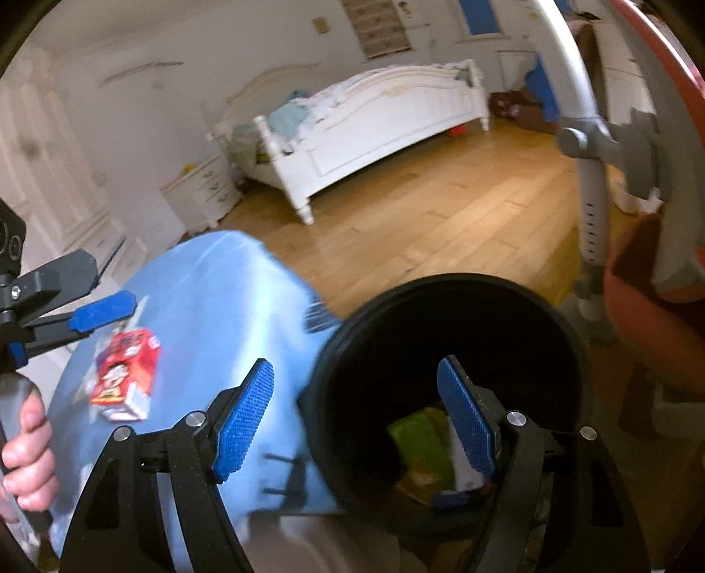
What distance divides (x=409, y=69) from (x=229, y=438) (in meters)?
2.11

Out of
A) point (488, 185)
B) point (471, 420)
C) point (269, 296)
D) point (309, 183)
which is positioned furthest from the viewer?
point (309, 183)

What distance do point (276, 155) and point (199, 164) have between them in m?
1.51

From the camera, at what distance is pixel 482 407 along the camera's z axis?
0.07 metres

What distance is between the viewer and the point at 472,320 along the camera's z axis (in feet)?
1.05

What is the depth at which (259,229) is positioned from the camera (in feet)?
6.21

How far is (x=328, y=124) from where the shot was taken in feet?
4.55

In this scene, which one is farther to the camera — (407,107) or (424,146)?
(424,146)

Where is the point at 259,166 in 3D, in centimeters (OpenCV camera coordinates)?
(-71.2, -93.3, 191.7)

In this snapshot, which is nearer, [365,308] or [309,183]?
[365,308]

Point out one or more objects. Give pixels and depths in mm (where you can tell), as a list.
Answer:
- light blue cloth [216,301]: 231 mm
- green packet [418,439]
- black round trash bin [445,310]: 331 mm
- white nightstand [202,188]: 2281 mm
- red carton [126,377]: 167 mm

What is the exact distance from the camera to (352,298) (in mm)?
1037

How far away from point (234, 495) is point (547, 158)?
2100 mm

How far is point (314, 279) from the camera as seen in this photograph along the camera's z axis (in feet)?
3.98

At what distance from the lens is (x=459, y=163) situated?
1.62m

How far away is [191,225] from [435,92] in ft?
8.37

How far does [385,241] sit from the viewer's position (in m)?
1.23

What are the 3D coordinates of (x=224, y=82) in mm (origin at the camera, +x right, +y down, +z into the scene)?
(-1554, -2497, 2429)
